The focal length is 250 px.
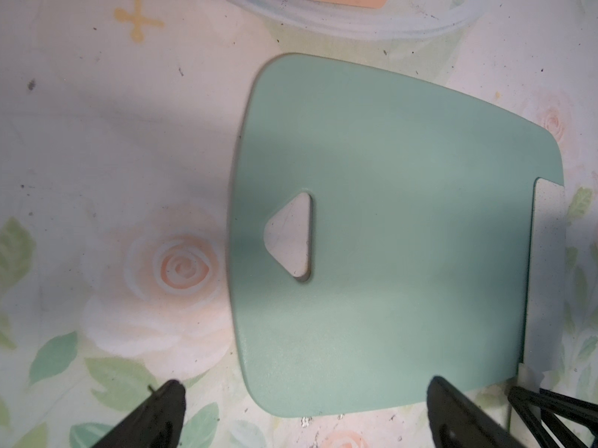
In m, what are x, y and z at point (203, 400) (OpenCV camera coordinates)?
(-0.058, 0.101, 0.152)

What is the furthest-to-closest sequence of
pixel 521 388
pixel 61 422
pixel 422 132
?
pixel 521 388, pixel 422 132, pixel 61 422

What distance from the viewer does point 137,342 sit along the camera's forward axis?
0.466 ft

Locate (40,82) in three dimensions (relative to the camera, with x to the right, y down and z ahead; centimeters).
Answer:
(-12.8, -6.6, 13.2)

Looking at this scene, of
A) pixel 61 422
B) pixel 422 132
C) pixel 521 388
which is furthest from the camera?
pixel 521 388

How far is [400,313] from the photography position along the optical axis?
0.639 ft

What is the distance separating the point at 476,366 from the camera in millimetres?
220

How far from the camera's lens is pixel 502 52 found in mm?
238

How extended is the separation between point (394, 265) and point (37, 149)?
0.737ft

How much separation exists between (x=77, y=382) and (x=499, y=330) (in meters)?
0.33

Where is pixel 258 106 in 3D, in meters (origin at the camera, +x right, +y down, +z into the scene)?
(-0.026, -0.070, 0.165)

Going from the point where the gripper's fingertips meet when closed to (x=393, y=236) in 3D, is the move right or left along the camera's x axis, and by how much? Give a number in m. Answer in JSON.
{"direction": "right", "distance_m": 0.071}

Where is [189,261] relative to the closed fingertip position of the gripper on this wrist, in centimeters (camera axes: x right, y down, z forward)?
(-6.8, -3.3, 5.8)

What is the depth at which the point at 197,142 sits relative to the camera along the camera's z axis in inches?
6.05

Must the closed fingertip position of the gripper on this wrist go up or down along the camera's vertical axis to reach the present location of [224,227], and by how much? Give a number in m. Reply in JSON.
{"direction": "up", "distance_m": 0.052}

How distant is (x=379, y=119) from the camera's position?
193mm

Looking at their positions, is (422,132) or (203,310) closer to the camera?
(203,310)

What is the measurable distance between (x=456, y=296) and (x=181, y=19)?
273 mm

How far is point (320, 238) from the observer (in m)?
0.17

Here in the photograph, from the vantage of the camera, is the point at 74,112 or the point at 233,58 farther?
the point at 233,58

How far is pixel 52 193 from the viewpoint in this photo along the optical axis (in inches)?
5.22

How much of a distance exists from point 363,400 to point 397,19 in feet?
0.91

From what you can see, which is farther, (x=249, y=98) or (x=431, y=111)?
(x=431, y=111)

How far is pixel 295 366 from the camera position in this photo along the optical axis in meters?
0.17

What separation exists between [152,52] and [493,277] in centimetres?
30.8

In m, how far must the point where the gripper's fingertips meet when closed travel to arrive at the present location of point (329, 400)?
0.11

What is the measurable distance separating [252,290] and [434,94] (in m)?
0.21
